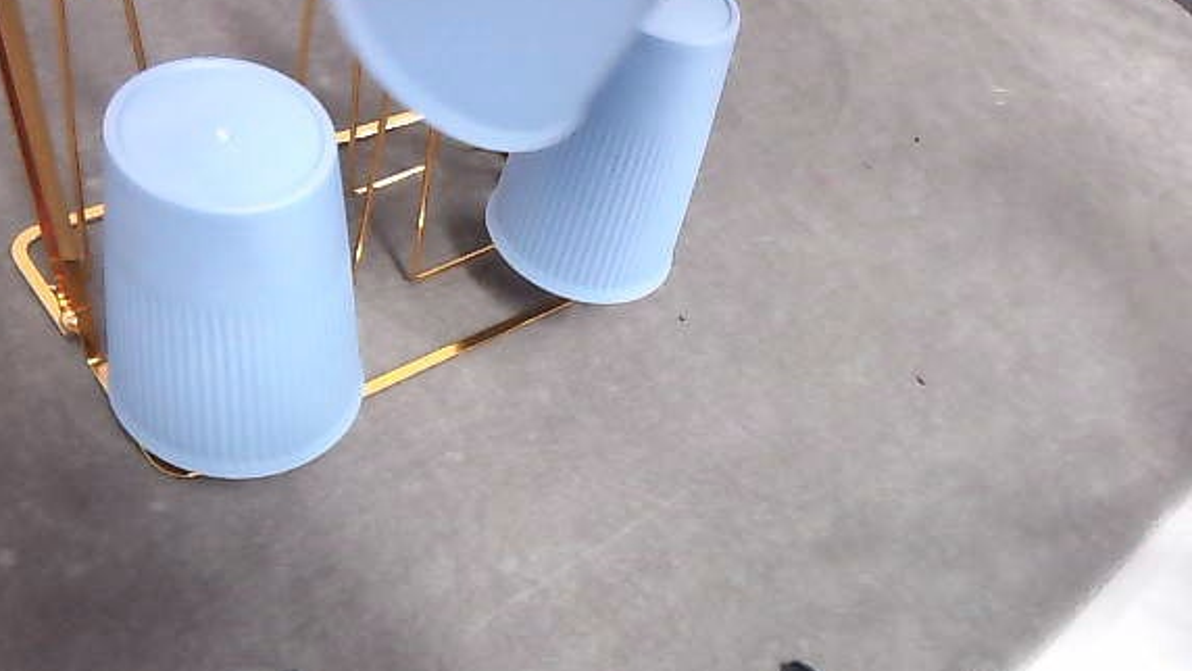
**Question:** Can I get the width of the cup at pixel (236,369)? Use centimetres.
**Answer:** roughly 6.5 centimetres

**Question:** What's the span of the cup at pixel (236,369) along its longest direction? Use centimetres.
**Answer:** Around 12.5 centimetres long.

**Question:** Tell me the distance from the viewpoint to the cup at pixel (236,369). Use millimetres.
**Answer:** I'd say 271 millimetres.

